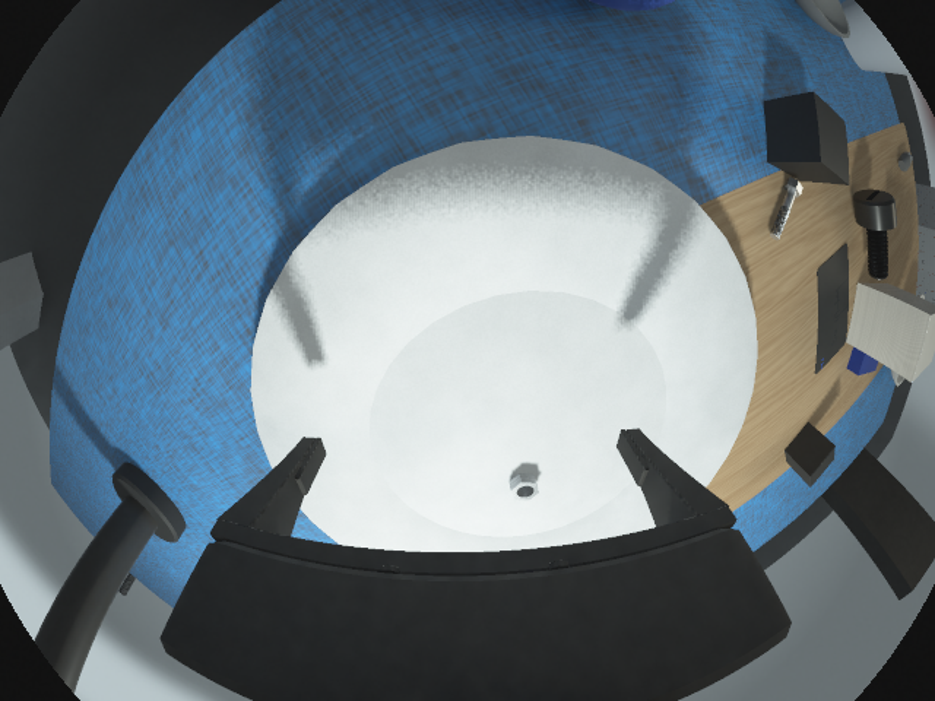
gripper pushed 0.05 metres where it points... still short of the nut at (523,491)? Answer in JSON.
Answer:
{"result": false}
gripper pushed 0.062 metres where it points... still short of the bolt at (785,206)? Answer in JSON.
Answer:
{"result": false}
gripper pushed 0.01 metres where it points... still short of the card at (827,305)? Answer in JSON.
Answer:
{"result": true}
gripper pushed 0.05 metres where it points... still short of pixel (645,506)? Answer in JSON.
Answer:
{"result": false}
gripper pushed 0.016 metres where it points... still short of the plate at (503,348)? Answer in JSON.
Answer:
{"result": true}
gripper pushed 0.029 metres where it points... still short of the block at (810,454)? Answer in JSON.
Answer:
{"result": false}
